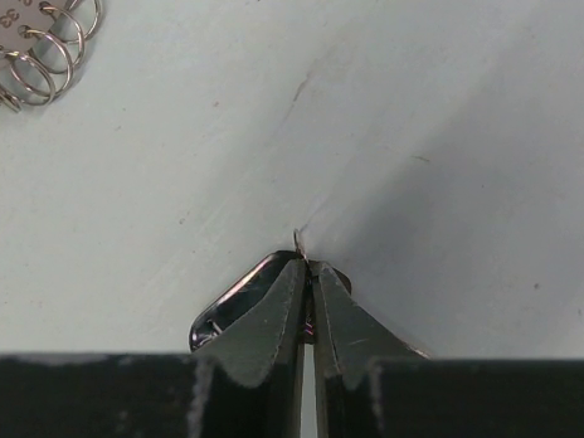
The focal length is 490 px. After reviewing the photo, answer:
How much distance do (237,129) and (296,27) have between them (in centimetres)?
4.0

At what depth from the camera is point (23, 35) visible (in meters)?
0.182

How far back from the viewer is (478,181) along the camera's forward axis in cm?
15.2

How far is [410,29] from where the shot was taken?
15.9cm

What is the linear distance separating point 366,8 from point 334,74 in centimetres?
2.5

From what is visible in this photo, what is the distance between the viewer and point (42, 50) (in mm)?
181

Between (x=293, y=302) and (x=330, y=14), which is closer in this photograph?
(x=293, y=302)

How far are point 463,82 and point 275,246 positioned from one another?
81 millimetres

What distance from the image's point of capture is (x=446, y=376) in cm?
3.4

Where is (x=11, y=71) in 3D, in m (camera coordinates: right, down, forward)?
(-0.102, -0.054, 0.182)

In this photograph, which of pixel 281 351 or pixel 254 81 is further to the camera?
pixel 254 81

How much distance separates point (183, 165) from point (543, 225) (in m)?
0.118

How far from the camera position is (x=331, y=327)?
0.307ft

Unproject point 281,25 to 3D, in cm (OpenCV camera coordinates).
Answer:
(-0.4, -6.5, 16.6)

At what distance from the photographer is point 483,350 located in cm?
14.9

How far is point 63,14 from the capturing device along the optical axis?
0.180 meters

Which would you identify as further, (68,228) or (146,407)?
(68,228)

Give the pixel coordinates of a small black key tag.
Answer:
(228, 312)
